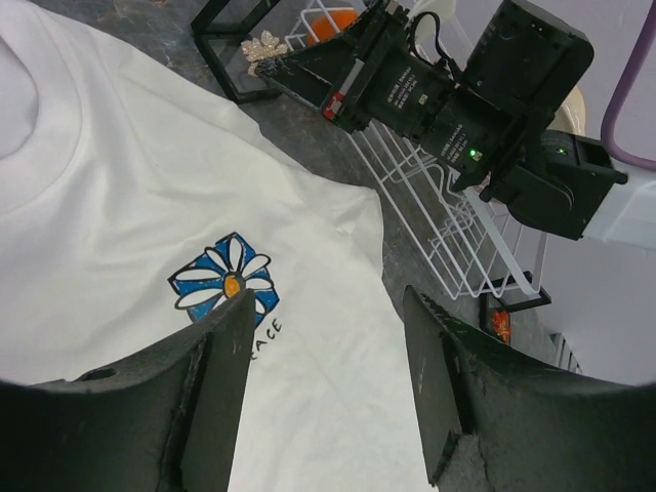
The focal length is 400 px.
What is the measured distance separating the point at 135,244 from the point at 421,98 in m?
0.229

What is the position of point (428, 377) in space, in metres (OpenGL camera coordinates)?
(0.026, -0.036, -0.111)

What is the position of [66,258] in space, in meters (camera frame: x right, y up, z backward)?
(-0.154, -0.006, -0.228)

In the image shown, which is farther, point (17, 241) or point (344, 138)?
point (344, 138)

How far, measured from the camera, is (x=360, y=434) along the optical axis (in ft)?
1.111

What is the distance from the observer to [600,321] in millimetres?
736

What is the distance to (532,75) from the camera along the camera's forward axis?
0.868 ft

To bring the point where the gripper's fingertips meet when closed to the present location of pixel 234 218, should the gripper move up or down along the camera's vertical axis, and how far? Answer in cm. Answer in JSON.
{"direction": "up", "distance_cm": 4.2}

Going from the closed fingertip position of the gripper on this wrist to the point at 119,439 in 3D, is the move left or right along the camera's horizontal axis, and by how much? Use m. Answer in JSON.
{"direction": "left", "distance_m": 0.028}

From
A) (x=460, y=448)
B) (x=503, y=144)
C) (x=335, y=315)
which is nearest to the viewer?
(x=460, y=448)

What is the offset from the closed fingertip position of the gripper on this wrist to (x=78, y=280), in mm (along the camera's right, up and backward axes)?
(-145, 0, -80)

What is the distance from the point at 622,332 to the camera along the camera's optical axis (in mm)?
724

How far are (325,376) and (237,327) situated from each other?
232mm

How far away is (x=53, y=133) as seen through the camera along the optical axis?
0.246 m

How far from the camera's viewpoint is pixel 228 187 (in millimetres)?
322

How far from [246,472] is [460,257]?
0.433m

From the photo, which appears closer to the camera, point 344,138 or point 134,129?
point 134,129

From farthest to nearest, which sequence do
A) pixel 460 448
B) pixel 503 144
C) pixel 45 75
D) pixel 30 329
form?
pixel 503 144 → pixel 45 75 → pixel 30 329 → pixel 460 448

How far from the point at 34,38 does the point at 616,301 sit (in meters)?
0.861

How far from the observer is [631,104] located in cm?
59.8

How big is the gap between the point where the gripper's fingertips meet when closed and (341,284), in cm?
23.5

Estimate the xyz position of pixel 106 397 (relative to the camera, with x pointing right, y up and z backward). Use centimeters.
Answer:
(-2.9, -1.9, -5.1)

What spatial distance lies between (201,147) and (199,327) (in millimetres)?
234

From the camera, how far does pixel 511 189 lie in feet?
0.978

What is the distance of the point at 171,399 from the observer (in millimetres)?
72

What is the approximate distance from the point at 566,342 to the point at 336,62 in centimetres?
73.1

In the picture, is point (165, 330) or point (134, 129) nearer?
point (165, 330)
